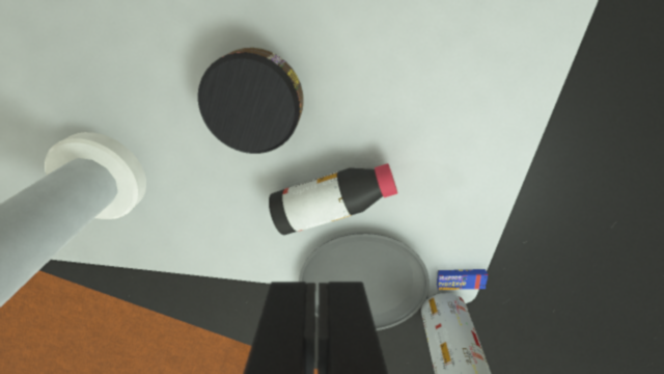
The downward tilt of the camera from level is 61 degrees.
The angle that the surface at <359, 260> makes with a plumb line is 90 degrees.
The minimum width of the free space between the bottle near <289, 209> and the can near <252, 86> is 4.5 centimetres.
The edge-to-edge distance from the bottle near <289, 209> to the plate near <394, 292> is 3.3 centimetres.
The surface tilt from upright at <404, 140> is 90 degrees.
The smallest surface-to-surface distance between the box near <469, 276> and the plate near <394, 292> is 1.1 centimetres.
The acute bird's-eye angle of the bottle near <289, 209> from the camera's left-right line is 21 degrees.
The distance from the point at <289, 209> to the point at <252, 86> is 11.3 centimetres.
